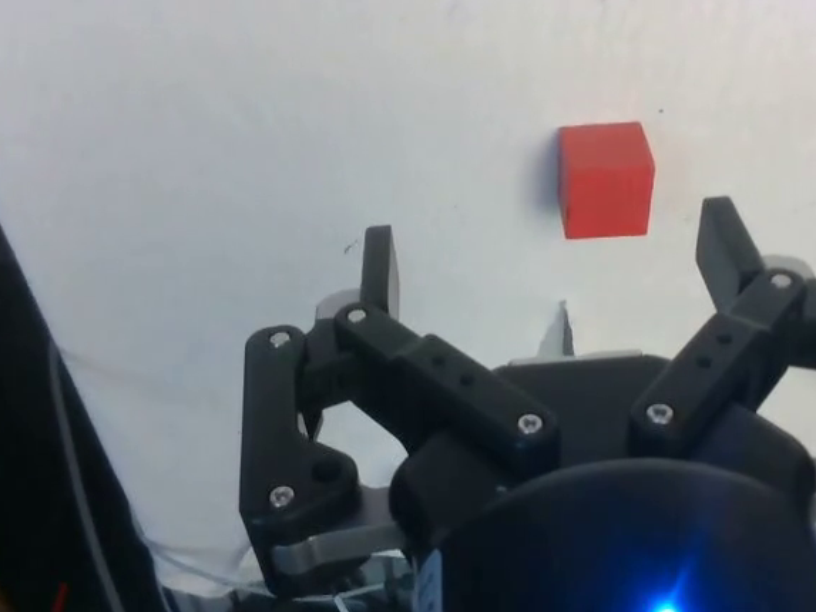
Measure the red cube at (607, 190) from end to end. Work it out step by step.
Real size ≈ 6.7 cm
Endpoints: (607, 124), (607, 235)
Size in pixels = 235 - 124 = 111 px
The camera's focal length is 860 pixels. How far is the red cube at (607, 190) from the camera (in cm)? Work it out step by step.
Distance from the camera = focal length × real size / size in pixels = 860 × 6.7 / 111 = 51.9 cm
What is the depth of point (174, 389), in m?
0.68
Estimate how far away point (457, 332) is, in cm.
63.1
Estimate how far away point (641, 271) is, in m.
0.59
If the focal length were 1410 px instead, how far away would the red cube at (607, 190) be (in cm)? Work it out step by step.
Distance from the camera = focal length × real size / size in pixels = 1410 × 6.7 / 111 = 85.1 cm
